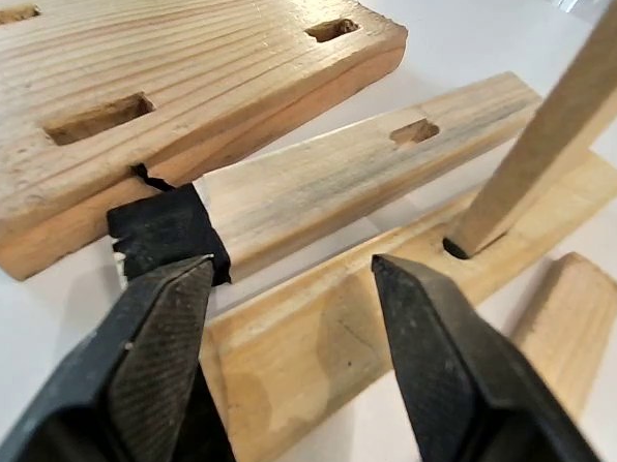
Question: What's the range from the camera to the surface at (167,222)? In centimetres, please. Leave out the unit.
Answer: 10.9

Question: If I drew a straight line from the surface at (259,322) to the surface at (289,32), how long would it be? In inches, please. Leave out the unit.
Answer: 6.2

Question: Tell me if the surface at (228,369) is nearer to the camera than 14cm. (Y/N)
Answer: Y

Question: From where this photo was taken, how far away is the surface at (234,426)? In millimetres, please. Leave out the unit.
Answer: 81

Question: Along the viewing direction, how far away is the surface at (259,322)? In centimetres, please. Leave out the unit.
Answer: 9.8

